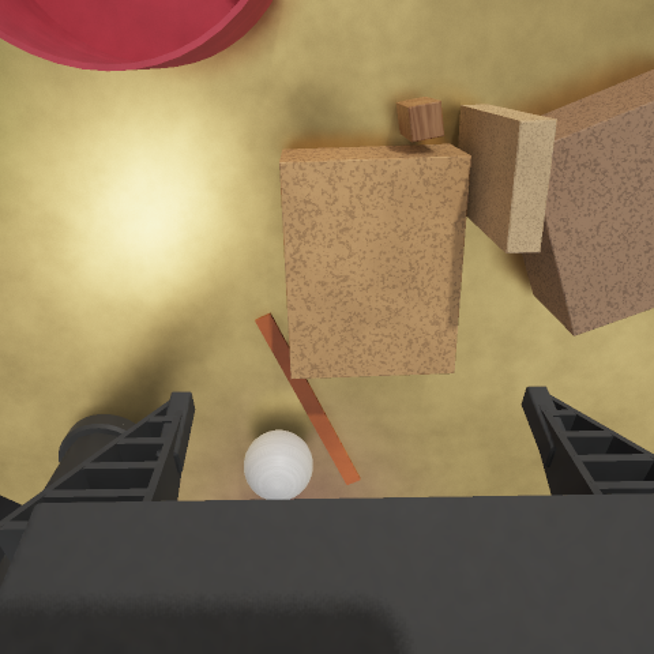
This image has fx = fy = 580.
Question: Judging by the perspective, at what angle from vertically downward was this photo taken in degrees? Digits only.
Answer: 24

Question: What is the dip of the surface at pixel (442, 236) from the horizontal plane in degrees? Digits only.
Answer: 0

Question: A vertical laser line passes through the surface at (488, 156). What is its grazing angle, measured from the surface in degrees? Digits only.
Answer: 0

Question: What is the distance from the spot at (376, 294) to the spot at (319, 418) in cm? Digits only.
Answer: 17.3

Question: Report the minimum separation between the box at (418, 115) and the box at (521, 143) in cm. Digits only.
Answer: 2.5

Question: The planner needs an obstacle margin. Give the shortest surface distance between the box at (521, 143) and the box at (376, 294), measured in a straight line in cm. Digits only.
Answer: 0.7

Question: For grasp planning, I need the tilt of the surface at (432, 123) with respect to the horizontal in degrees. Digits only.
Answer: 0

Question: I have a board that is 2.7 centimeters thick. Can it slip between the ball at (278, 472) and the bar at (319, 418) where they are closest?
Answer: No.

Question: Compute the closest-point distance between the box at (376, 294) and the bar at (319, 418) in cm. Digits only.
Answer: 0.4

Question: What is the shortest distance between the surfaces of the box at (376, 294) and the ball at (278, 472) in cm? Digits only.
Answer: 8.2

